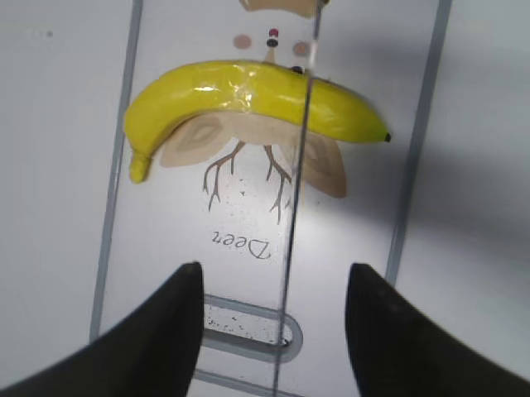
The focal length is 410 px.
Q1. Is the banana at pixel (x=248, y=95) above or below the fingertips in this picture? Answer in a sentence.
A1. The banana at pixel (x=248, y=95) appears above the fingertips in the picture.

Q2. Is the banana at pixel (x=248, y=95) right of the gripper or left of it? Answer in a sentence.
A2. Relative to the gripper, the banana at pixel (x=248, y=95) is on the left.

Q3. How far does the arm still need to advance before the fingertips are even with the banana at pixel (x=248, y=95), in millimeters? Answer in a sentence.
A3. The along-axis distance from the fingertips to the banana at pixel (x=248, y=95) works out to 167 mm.

